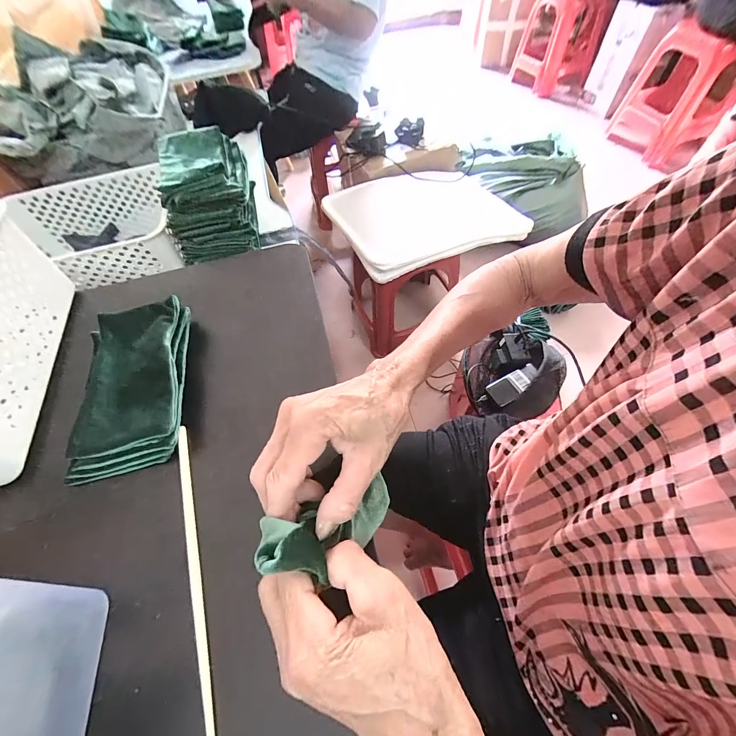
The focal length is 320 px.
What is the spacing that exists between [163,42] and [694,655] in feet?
6.130

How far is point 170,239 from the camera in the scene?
1.659 ft

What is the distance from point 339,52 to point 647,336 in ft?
4.512

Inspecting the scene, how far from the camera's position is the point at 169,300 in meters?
0.358

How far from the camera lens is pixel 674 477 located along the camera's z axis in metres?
0.186

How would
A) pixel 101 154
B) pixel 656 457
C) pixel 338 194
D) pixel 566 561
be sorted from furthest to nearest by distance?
pixel 338 194 → pixel 101 154 → pixel 566 561 → pixel 656 457

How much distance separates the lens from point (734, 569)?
0.502 ft

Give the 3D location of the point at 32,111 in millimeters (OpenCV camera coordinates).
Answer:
(-641, -491, 618)

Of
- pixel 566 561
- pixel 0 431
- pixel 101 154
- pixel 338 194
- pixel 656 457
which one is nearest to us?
pixel 656 457

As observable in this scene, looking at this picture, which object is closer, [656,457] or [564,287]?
[656,457]

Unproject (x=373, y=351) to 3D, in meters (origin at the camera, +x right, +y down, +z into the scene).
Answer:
(0.020, -0.062, 1.250)

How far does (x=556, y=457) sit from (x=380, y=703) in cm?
22.2

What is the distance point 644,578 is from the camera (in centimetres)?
19.5

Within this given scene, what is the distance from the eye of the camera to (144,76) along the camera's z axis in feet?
2.137

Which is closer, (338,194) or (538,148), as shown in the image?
(338,194)

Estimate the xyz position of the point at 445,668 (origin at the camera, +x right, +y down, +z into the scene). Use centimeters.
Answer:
(3.8, 14.7, 15.8)

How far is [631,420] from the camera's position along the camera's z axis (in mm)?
218

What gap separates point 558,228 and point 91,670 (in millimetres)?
1650

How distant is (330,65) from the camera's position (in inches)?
45.26

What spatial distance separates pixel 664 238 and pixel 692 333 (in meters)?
0.069

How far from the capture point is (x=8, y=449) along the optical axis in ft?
0.962

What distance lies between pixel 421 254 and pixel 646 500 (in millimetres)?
1417

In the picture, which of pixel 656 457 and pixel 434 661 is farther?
pixel 656 457
